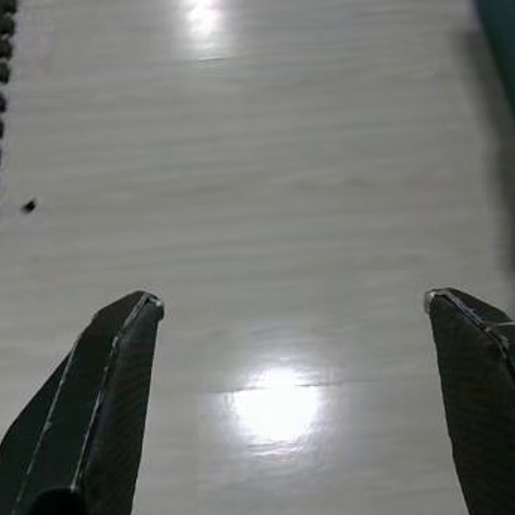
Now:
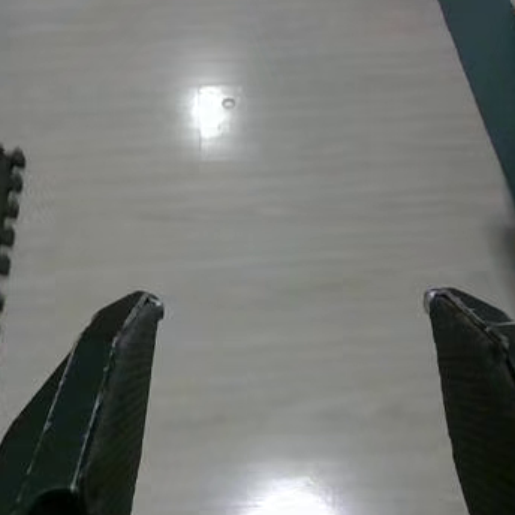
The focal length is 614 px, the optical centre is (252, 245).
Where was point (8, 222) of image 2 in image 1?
[5, 37]
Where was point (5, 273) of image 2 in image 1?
[5, 80]
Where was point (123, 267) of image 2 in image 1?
[113, 72]
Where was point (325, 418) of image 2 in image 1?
[296, 189]
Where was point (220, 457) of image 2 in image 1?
[203, 221]
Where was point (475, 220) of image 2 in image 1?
[440, 27]
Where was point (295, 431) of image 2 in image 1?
[269, 200]
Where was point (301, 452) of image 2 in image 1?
[275, 216]
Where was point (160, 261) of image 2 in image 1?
[147, 66]
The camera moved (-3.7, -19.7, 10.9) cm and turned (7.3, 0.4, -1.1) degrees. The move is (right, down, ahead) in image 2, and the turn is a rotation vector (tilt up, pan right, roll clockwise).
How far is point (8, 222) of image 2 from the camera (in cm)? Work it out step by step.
In image 1: (5, 37)
Lens distortion: small
Without the rotation = (5, 37) rotated by (-7.3, -0.4, 1.1) degrees = (12, 116)
Disparity in y = 116 - 222 = -106 px
Pixels from centre = 116 - 245 = -129 px
Depth = (focal length * move down - pixels from centre * move ahead) / disparity = (614 * (-19.7) - (-129) * 10.9) / (-106) = (-12095.8 - (-1406.1)) / (-106) = -10689.7 / (-106) = 100.8 cm
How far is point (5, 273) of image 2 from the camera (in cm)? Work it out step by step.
In image 1: (5, 80)
Lens distortion: small
Without the rotation = (5, 80) rotated by (-7.3, -0.4, 1.1) degrees = (9, 157)
Disparity in y = 157 - 273 = -116 px
Pixels from centre = 157 - 245 = -88 px
Depth = (focal length * move down - pixels from centre * move ahead) / disparity = (614 * (-19.7) - (-88) * 10.9) / (-116) = (-12095.8 - (-959.2)) / (-116) = -11136.6 / (-116) = 96.0 cm
